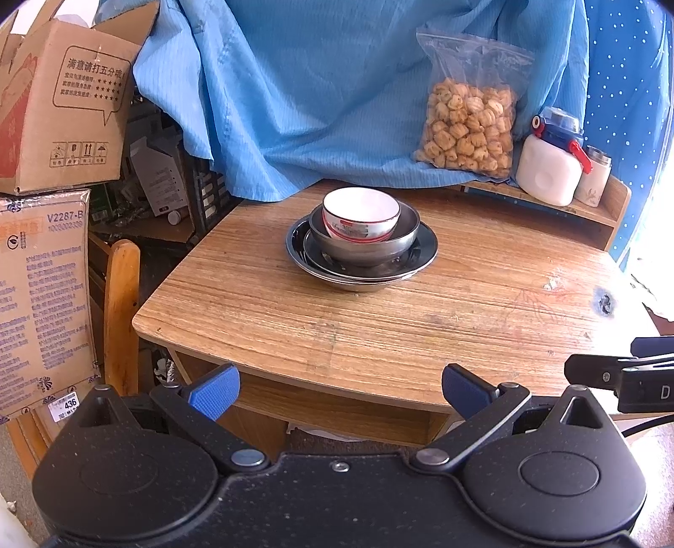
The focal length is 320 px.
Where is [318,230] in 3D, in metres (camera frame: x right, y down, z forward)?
(-0.024, -0.063, 0.338)

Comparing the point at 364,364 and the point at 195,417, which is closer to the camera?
the point at 195,417

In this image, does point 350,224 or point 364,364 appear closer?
point 364,364

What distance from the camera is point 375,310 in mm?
321

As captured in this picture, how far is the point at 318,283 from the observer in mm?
348

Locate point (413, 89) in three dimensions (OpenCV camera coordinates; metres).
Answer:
(0.127, -0.352, 0.466)

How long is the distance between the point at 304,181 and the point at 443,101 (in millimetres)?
278

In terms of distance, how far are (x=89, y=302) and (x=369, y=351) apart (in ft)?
1.22

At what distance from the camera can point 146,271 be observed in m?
0.62

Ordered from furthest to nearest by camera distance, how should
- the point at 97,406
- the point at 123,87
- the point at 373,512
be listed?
the point at 123,87 > the point at 97,406 > the point at 373,512

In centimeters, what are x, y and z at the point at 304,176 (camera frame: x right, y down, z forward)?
(-6.4, -20.0, 53.4)

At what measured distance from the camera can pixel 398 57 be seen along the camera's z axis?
41.9 centimetres

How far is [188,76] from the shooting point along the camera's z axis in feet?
0.94

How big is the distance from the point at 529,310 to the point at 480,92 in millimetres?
342

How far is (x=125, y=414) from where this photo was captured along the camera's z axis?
6.8cm

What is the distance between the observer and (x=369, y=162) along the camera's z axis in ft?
1.58

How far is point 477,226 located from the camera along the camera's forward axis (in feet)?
1.56

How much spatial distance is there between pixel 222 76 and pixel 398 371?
17.32 inches

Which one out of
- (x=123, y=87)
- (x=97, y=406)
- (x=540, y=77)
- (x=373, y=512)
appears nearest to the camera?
(x=373, y=512)

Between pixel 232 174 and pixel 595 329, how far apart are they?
0.55 m

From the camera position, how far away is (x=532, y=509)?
38mm

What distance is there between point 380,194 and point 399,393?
0.758ft
